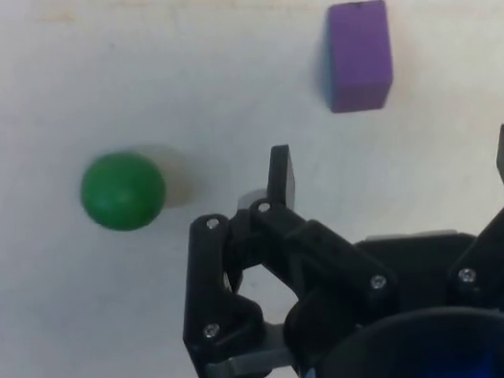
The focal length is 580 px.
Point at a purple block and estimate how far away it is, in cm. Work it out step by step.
Location: (361, 57)
Edge pixels: (330, 57), (390, 55)
Span in pixels = √((390 − 330)² + (57 − 55)²) = 60 px
Real span ≈ 2.9 cm
Depth = focal length × real span ÷ span in pixels = 580 × 2.9 ÷ 60 = 28.0 cm
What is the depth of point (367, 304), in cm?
13.2
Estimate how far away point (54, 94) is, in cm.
30.9
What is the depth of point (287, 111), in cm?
32.4
